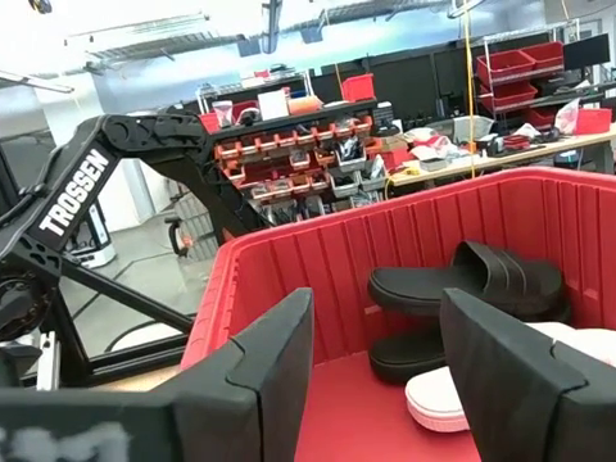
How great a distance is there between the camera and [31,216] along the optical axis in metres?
0.38

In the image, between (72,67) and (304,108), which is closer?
(304,108)

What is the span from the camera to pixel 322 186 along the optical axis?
7.188 ft

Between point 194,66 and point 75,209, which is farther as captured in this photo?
point 194,66

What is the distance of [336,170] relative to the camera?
2169 mm

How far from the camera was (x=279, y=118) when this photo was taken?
2104 mm

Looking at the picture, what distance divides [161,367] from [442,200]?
1.663 feet

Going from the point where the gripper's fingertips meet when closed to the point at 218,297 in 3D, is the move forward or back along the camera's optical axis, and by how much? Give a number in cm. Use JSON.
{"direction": "forward", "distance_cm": 24.8}

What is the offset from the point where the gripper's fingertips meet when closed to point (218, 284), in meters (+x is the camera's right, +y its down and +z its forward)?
(-0.100, 0.030, 0.279)

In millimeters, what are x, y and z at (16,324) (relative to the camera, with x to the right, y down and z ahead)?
(-233, 75, 346)

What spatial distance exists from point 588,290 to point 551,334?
8.3cm

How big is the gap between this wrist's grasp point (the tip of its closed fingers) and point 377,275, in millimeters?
392

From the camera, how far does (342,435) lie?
42.4cm

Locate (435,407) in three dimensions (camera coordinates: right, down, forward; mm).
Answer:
(122, 168, 384)

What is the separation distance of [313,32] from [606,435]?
17.598ft

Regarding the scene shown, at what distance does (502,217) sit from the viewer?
21.46 inches

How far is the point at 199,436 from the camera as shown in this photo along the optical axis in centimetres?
4.0

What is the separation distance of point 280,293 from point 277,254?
0.165 feet

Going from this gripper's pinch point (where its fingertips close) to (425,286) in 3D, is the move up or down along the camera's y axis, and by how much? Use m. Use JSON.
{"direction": "down", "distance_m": 0.047}

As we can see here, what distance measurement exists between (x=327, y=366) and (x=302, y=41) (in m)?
4.97

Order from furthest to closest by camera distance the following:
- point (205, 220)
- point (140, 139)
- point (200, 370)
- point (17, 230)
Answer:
1. point (205, 220)
2. point (140, 139)
3. point (17, 230)
4. point (200, 370)

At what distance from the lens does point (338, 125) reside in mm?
2128

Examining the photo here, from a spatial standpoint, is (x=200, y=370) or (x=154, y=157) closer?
(x=200, y=370)

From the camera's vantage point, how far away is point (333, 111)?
2.10 m

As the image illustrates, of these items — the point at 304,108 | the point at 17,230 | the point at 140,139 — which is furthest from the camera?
the point at 304,108

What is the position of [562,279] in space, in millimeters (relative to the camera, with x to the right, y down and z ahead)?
(307, 58, 476)

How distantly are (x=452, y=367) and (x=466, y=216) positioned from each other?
48.3cm
